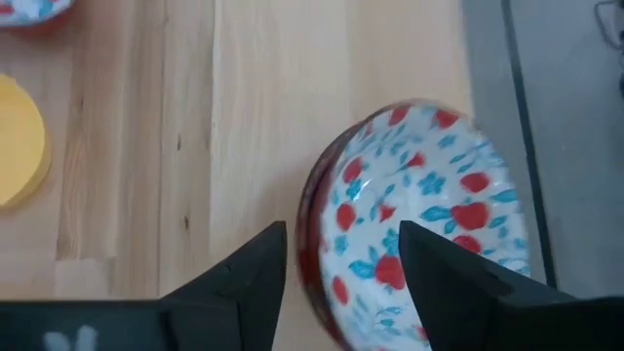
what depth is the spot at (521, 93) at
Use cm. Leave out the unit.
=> 176.2
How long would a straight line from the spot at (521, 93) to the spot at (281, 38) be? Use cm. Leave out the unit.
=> 199.6
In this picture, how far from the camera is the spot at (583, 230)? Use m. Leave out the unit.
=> 1.740
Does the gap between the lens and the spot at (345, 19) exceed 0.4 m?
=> no
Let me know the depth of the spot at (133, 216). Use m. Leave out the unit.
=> 0.293
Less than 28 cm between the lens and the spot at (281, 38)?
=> yes
